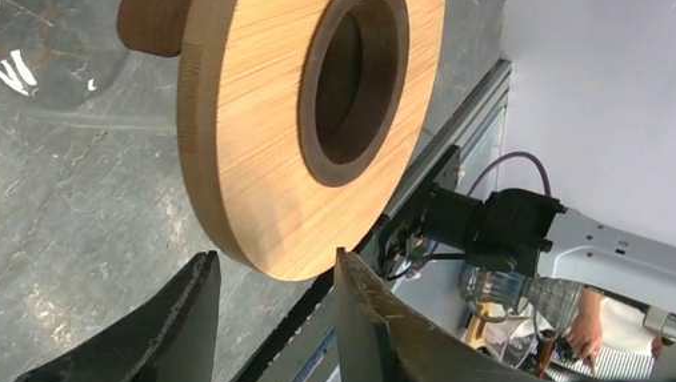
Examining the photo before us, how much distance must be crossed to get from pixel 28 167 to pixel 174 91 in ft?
0.29

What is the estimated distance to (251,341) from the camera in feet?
1.48

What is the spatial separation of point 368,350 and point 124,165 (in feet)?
0.75

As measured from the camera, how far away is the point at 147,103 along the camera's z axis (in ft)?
0.94

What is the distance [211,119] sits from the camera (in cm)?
11.7

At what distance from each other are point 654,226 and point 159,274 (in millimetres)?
834

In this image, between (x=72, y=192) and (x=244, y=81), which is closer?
(x=244, y=81)

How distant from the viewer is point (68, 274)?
27.4cm

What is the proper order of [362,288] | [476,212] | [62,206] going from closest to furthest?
[362,288] → [62,206] → [476,212]

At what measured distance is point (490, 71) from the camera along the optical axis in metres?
0.84

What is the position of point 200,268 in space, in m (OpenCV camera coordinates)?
(-0.030, 0.017, 0.125)

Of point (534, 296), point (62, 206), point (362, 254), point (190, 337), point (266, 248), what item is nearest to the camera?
point (190, 337)

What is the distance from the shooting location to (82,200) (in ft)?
0.88

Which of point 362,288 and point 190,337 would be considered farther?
point 362,288

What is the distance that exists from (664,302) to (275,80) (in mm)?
551

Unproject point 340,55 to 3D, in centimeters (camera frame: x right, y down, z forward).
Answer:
(0.0, -4.0, 17.1)

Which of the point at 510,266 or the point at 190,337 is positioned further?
the point at 510,266

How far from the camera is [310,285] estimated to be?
51.2 cm

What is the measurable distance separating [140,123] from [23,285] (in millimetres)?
97

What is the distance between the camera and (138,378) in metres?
0.07

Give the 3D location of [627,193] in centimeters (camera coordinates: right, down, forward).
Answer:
(43.6, 0.4, 91.7)

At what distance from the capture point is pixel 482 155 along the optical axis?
86.9cm

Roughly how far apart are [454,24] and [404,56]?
0.48 m
